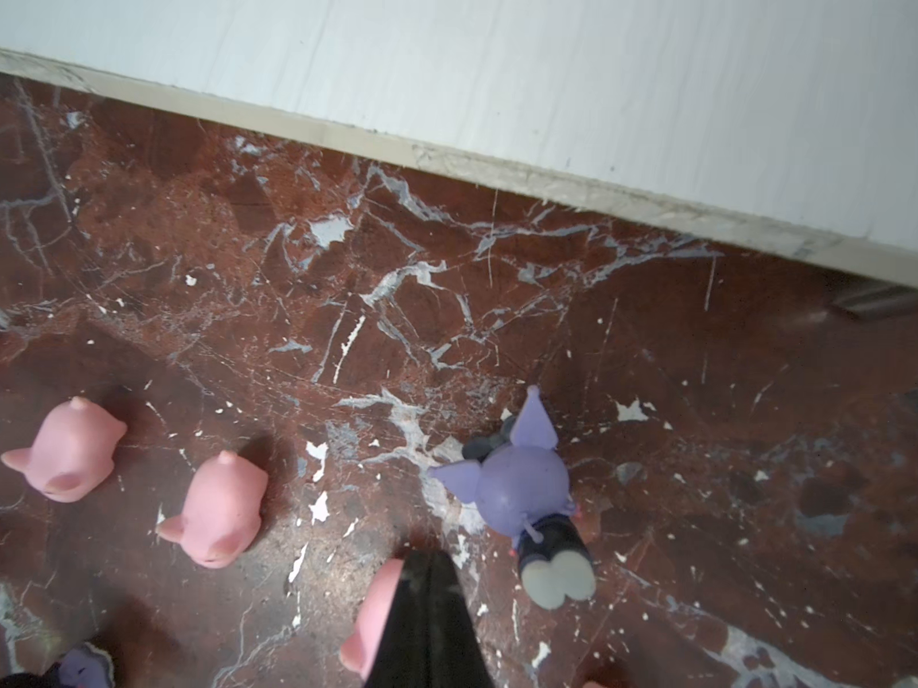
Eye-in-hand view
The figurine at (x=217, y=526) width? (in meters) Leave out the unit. 0.03
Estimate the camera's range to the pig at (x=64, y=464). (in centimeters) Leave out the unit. 18
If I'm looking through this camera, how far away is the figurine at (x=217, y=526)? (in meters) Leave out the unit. 0.16
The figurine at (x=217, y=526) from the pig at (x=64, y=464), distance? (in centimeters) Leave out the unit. 8
